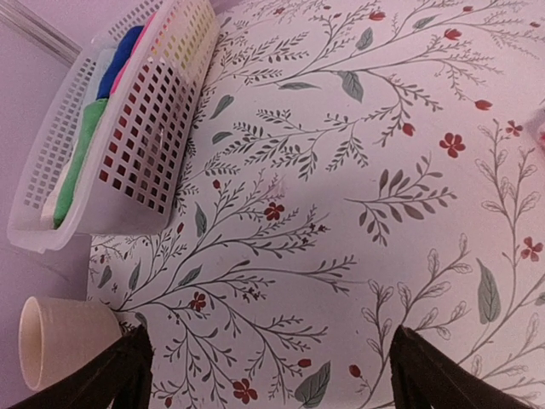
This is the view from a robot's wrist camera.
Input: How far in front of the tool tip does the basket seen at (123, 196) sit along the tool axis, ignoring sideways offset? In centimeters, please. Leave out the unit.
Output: 10.8
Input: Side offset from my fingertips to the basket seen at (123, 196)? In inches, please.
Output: 4.1 to the left
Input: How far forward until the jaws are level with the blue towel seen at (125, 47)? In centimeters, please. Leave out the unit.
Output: 31.0
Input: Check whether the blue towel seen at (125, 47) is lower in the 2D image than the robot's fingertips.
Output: no
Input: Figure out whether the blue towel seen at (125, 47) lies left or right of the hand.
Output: left
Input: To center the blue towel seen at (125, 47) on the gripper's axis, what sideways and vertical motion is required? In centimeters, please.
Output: 19.3 to the left and 13.5 up
